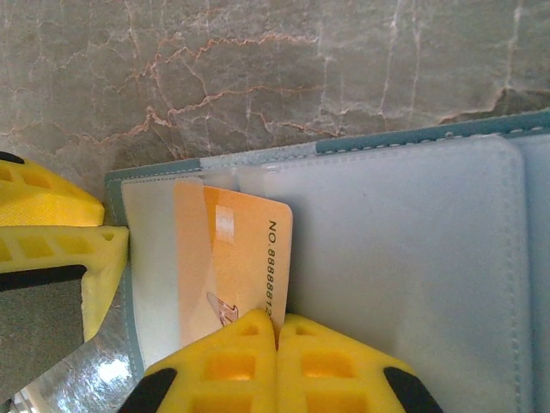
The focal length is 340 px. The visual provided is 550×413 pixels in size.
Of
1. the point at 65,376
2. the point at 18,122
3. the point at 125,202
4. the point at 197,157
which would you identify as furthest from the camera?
the point at 65,376

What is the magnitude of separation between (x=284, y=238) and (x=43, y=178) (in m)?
0.111

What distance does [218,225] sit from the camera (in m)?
0.102

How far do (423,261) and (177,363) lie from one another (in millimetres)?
54

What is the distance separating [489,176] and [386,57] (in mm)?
33

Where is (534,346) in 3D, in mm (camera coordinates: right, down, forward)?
(50, 28, 65)

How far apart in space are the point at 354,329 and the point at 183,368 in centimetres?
4.1

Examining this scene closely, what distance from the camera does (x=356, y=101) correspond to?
3.05 inches

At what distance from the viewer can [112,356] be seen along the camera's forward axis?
0.171 m

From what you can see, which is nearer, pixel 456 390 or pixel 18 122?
pixel 456 390

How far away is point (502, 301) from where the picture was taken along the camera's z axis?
2.54 inches

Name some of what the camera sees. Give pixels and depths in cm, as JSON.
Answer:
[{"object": "orange credit card", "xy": [245, 249], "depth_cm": 9.5}, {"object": "teal card holder", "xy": [404, 249], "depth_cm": 7.3}]

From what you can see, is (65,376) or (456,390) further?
(65,376)

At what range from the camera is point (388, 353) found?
0.258 ft

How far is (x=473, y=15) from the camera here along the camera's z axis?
0.204ft

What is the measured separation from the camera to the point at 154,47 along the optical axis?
113 mm

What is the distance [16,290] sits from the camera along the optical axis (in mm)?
86

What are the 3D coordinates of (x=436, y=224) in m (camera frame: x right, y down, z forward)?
(0.033, 0.004, 0.069)
